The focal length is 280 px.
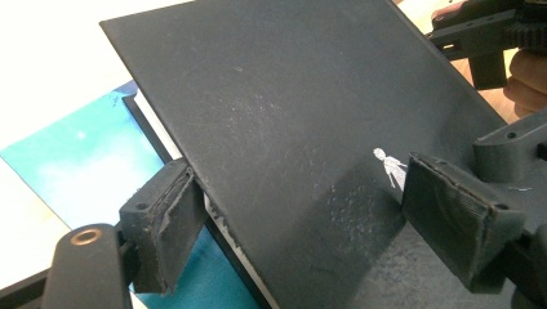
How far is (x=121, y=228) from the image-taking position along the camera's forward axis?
63 mm

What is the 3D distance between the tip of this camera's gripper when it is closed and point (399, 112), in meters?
0.051

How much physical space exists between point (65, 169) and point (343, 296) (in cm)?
11.6

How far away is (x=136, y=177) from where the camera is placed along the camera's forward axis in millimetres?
110

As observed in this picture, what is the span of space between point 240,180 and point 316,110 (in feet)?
0.128

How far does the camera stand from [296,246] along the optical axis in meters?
0.081

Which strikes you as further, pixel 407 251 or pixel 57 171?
pixel 57 171

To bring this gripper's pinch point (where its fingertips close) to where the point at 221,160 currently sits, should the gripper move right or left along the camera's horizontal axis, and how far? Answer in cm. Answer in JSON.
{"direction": "left", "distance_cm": 2.5}

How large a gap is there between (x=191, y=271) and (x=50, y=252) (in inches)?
3.01

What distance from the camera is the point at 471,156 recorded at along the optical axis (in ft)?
0.418

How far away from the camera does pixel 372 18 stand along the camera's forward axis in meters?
0.146

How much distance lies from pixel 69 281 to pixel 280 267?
4.8 centimetres

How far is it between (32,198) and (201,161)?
11.4 centimetres

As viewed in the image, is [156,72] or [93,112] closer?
[156,72]

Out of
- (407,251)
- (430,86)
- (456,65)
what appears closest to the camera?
(407,251)

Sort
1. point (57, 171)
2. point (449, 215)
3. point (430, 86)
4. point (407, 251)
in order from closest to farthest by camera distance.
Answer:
point (449, 215), point (407, 251), point (57, 171), point (430, 86)

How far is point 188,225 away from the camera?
7.9cm

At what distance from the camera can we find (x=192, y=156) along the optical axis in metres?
0.082

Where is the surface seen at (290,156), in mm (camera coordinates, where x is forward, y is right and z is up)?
(92, 6, -1)

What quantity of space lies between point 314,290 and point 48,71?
0.629 feet

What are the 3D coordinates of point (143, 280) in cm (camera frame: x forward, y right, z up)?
(6.3, -3.0, -2.9)

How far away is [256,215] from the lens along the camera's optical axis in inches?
3.19

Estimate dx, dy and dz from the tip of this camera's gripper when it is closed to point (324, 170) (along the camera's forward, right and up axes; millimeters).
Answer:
(-20, 7, 2)

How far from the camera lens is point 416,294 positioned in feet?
0.286

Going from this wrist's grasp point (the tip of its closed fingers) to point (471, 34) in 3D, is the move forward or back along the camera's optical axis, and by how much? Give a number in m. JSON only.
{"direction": "forward", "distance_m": 0.047}

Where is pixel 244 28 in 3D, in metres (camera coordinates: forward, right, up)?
(0.105, -0.011, 0.047)

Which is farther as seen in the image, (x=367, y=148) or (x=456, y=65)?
(x=456, y=65)
